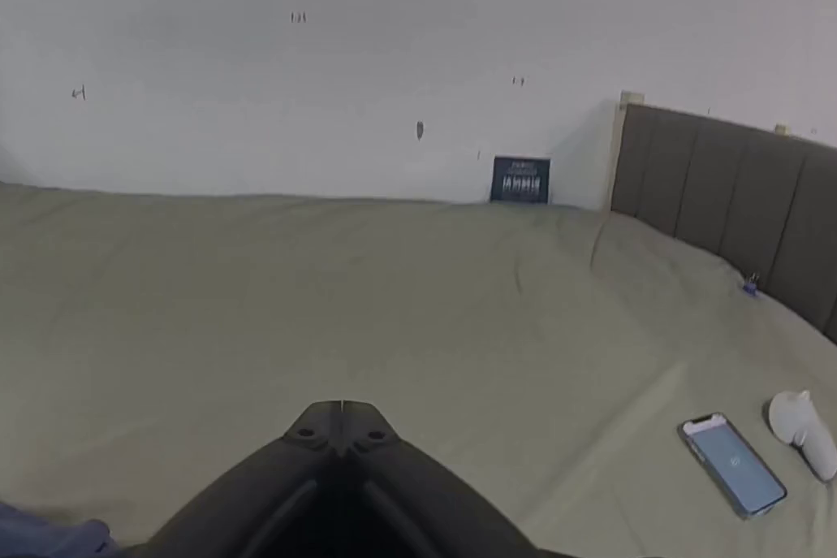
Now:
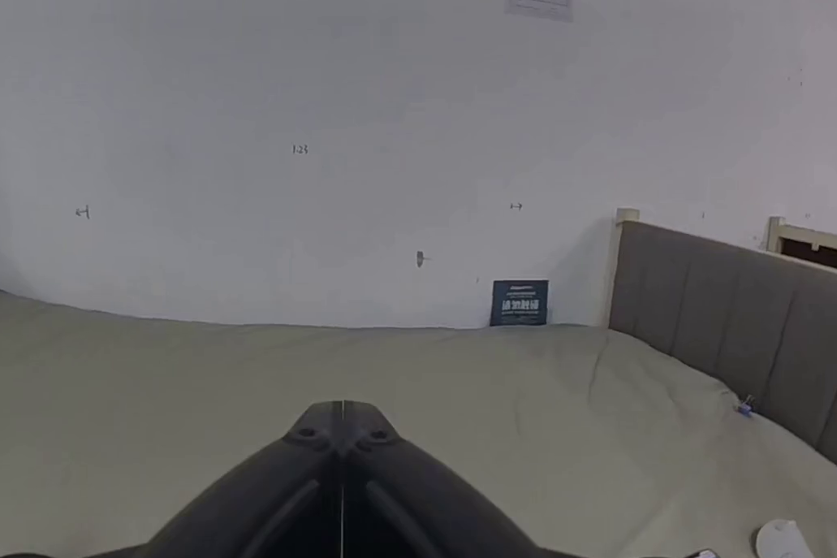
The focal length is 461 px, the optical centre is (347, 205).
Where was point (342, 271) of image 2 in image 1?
[340, 141]
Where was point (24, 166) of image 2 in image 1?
[19, 54]
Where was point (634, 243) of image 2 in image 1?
[637, 125]
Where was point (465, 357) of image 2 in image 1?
[464, 234]
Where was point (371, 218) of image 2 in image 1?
[369, 87]
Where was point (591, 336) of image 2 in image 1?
[593, 216]
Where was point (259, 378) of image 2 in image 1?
[253, 236]
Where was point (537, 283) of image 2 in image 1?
[539, 162]
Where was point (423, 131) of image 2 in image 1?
[423, 2]
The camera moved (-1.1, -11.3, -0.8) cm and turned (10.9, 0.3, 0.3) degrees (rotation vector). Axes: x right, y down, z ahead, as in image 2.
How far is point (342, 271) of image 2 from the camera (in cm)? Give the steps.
In image 1: (340, 141)
Lens distortion: small
With the camera's turn undone = (340, 141) rotated by (-10.9, -0.3, -0.3) degrees = (338, 229)
Disparity in y = 229 - 271 = -42 px
Pixels from centre = 229 - 205 = 24 px
Depth = (focal length * move down - pixels from centre * move ahead) / disparity = (461 * (-11.3) - 24 * (-0.8)) / (-42) = (-5209.3 - (-19.2)) / (-42) = -5190.1 / (-42) = 123.6 cm
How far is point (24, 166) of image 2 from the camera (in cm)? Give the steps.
In image 1: (19, 54)
Lens distortion: too large to triangulate
Estimated depth: about 117.8 cm
